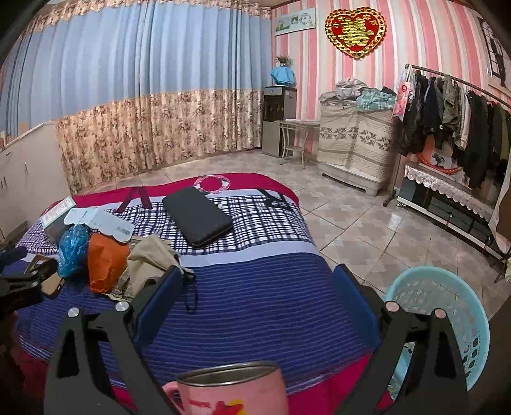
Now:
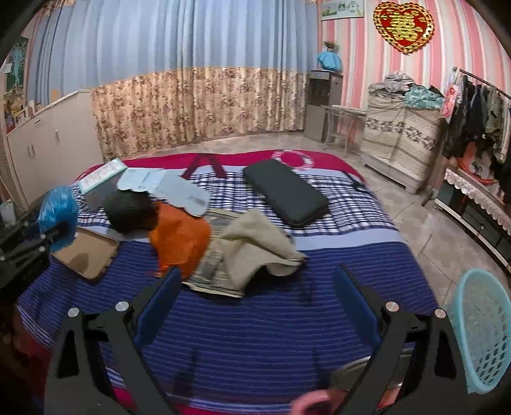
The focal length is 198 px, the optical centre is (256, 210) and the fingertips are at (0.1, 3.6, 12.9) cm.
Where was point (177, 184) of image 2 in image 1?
[107, 217]
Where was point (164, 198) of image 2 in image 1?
[97, 228]
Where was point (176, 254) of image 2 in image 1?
[99, 273]
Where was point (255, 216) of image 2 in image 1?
[151, 240]
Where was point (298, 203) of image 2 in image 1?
[201, 225]
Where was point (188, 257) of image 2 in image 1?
[108, 275]
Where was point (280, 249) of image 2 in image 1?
[166, 266]
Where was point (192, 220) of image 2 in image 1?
[116, 246]
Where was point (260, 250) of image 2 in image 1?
[152, 267]
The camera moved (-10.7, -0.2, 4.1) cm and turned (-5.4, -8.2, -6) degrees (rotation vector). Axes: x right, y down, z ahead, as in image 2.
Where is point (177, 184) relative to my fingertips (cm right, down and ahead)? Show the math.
Match in image 1: (107, 217)
Lens distortion: too large to triangulate
Depth: about 26.3 cm
Right of the camera: about -11.1 cm
Down from the camera: about -3.7 cm
From the fingertips = (right, down, depth) - fingertips = (-11.1, -3.7, 26.3) - (0.1, 3.6, 12.9) = (-11.2, -7.3, 13.4) cm
If I closed now, would that point be between the fingertips? no
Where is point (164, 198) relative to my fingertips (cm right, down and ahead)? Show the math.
Match in image 1: (97, 228)
Lens distortion: too large to triangulate
Depth: about 24.0 cm
Right of the camera: about -12.1 cm
Down from the camera: about -1.5 cm
From the fingertips = (right, down, depth) - fingertips = (-12.1, -1.5, 24.0) - (0.1, 3.6, 12.9) = (-12.2, -5.1, 11.1) cm
If I closed now, would that point be between the fingertips? no
